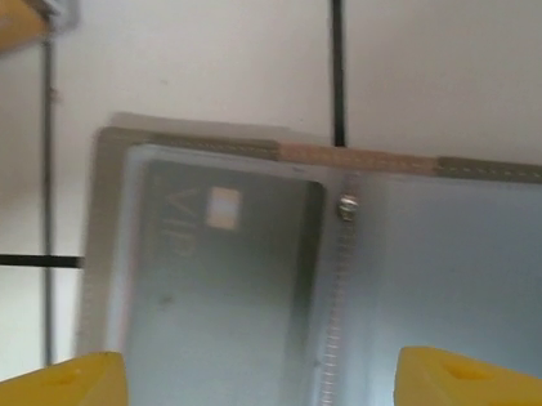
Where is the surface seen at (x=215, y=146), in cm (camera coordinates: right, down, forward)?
(-1.7, -1.7, 15.0)

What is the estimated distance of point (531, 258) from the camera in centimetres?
12.7

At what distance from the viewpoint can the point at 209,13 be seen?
15.2 centimetres

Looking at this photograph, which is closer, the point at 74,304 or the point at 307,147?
the point at 307,147

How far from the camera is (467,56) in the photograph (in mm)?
132

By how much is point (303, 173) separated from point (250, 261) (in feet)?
0.09

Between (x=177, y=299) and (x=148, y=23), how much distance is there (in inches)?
3.40

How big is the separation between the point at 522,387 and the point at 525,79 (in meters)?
0.08

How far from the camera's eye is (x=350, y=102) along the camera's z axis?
14.0cm

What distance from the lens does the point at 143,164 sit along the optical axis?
15.6cm

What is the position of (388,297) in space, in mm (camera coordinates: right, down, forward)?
(30, 24, 133)

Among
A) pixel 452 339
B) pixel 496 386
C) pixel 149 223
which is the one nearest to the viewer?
pixel 496 386

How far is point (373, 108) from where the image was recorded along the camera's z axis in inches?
5.46

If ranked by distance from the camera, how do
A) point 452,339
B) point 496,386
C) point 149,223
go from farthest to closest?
point 149,223 → point 452,339 → point 496,386

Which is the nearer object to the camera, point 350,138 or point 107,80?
point 350,138

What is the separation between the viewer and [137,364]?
15.1 cm

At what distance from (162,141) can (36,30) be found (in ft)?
0.20

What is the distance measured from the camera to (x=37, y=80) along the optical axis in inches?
6.72

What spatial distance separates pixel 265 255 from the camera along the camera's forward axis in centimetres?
14.0

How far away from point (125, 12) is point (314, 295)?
107 millimetres

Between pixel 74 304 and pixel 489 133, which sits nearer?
pixel 489 133

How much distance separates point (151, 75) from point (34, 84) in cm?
4.6

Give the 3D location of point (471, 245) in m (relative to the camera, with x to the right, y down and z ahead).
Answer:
(0.051, 0.011, 0.131)
